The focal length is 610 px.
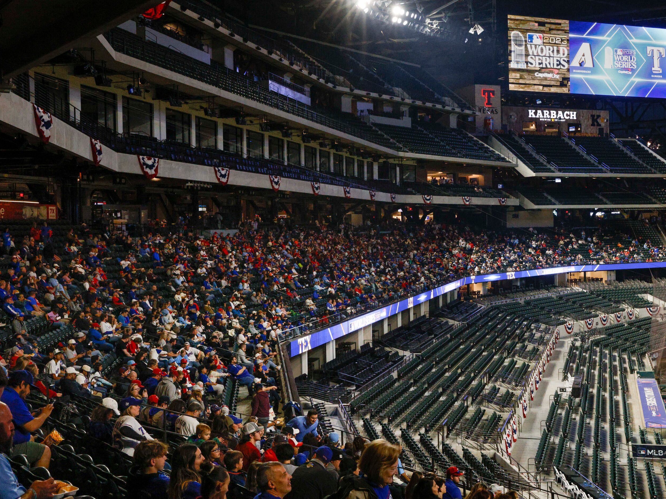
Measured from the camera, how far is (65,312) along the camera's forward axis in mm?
10998

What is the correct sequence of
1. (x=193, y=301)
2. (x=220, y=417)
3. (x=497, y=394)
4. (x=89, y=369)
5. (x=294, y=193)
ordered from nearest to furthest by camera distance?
(x=220, y=417) → (x=89, y=369) → (x=193, y=301) → (x=497, y=394) → (x=294, y=193)

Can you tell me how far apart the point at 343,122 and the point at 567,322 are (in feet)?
55.1

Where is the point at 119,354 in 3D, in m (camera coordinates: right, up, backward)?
(-3.65, -1.80, -10.43)

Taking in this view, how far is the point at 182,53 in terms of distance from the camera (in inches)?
938

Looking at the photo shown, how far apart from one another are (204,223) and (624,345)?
73.5 feet

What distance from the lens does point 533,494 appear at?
13.1 m

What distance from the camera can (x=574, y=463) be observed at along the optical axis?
51.4 ft

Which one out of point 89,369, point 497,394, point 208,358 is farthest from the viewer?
point 497,394

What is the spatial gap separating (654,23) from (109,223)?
46.0m

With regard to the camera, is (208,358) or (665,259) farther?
(665,259)

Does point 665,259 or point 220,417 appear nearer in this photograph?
point 220,417

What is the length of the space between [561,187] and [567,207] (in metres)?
4.44

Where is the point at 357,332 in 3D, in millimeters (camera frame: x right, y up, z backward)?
(986, -3337, -24222)

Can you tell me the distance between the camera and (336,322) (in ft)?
65.2

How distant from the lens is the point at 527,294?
1545 inches

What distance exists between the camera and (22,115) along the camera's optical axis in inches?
431

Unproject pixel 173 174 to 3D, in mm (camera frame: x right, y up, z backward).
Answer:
(-5160, 2436, -19723)

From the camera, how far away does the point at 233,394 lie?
11.7 meters

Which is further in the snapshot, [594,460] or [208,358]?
[594,460]

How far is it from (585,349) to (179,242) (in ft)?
66.4

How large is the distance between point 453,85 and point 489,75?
10.3 ft

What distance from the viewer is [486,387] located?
2179 centimetres
